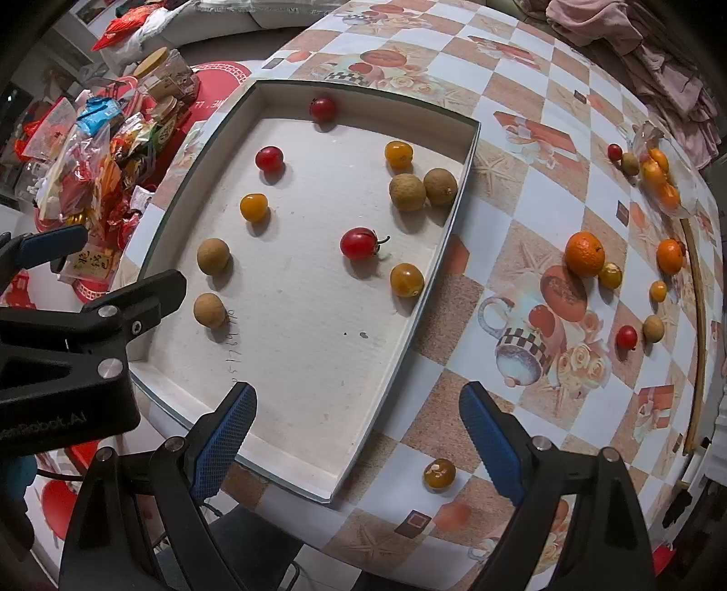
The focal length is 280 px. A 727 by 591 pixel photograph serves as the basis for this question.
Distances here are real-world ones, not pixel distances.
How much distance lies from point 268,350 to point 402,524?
172mm

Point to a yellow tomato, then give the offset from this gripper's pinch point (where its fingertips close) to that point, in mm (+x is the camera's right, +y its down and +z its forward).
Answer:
[439, 473], offset (54, 73, 30)

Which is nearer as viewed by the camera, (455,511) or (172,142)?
(455,511)

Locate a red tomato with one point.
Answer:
(626, 338)

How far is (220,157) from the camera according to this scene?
0.674 feet

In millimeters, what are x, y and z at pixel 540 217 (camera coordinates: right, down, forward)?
(150, -75, 184)

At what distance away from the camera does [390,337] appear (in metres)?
0.18

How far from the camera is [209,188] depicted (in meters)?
0.21

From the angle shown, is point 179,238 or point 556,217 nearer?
point 556,217

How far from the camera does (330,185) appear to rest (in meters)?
0.20

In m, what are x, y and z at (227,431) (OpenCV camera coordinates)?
(-0.044, 0.041, 0.081)

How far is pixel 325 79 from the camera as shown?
0.713 ft

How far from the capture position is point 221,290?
0.650 ft

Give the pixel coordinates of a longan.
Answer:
(652, 328)

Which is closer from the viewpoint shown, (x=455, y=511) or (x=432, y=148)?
(x=455, y=511)

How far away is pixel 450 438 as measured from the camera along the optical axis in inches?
6.99

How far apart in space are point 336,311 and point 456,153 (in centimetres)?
16.1

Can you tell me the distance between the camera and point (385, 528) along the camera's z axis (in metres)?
0.17

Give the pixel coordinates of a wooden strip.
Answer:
(700, 318)

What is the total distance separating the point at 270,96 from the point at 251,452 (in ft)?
1.02

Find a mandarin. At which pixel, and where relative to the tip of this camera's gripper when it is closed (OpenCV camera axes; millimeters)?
[585,254], offset (167, -78, 23)

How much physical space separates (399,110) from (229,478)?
1.095ft
